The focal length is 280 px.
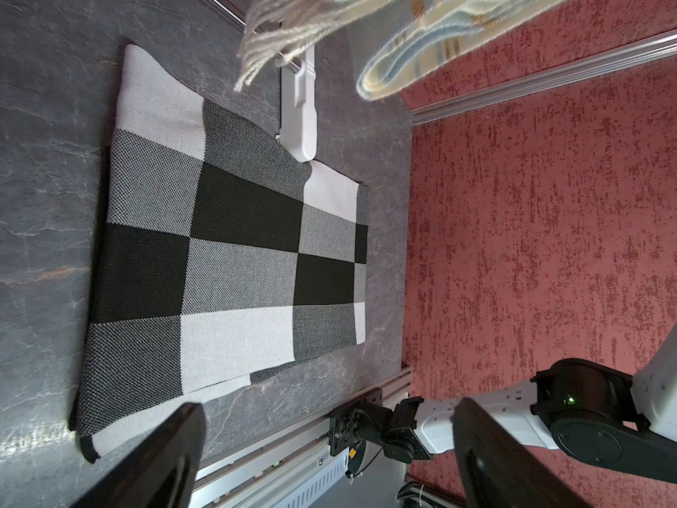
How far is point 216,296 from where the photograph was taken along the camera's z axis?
311 millimetres

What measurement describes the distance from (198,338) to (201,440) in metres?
0.22

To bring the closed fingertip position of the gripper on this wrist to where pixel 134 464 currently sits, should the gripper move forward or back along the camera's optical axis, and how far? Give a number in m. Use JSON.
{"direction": "back", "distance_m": 0.029}

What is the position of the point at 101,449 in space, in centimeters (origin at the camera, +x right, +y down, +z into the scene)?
(-19.2, 14.8, 22.4)

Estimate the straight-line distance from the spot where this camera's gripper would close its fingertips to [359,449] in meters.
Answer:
0.58

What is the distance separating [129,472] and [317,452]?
1.574 feet

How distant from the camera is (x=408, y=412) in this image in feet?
1.66

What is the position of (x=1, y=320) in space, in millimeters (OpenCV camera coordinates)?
(-228, 42, 183)

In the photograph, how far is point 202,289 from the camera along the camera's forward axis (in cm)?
29.6

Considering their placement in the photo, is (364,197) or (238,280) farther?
(364,197)

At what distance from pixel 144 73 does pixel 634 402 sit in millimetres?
582

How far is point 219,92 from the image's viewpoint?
0.32 metres

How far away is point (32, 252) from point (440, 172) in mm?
894

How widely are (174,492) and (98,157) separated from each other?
9.95 inches

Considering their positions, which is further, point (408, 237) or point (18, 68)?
point (408, 237)

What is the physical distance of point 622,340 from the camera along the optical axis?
2.058 ft

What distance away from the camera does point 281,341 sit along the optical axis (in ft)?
1.30

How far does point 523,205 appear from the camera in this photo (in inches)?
29.68

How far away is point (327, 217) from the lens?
489 mm

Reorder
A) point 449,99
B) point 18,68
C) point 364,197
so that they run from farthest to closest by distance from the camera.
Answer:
point 449,99 > point 364,197 > point 18,68

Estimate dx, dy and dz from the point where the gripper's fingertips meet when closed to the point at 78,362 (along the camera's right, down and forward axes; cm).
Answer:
(-20.1, 3.1, 12.1)

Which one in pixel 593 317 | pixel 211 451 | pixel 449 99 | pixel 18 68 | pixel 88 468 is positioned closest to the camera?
pixel 18 68

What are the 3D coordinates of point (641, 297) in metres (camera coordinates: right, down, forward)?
(0.633, 0.084, 0.621)

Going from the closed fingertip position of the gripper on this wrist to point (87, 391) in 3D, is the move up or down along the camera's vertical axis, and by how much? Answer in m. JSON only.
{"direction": "down", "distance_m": 0.046}

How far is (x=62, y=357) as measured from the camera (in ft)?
0.69

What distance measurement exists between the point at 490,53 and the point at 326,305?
68.9 cm
